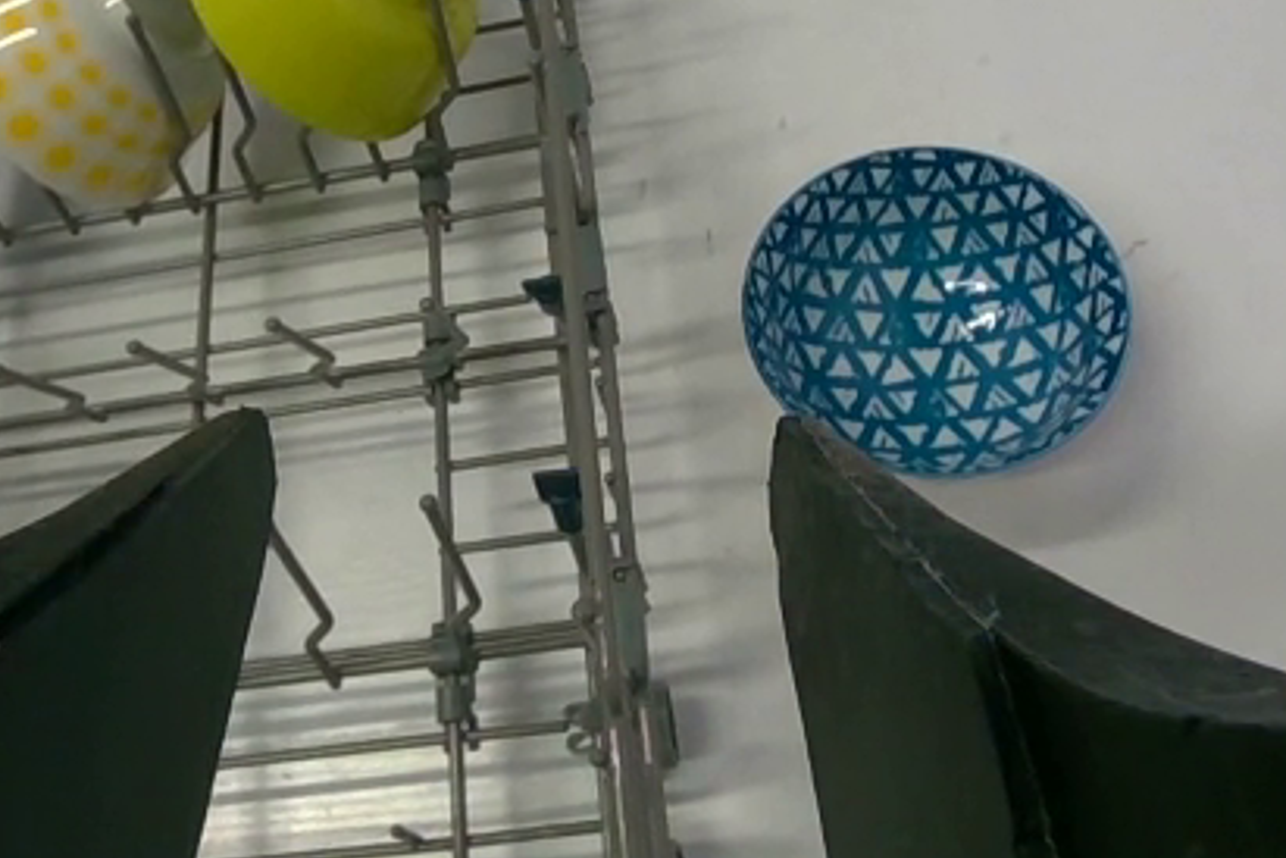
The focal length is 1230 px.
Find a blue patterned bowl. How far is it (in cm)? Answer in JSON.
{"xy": [940, 308], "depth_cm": 42.4}
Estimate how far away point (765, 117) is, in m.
0.498
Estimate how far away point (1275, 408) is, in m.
0.406
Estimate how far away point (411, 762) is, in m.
0.396
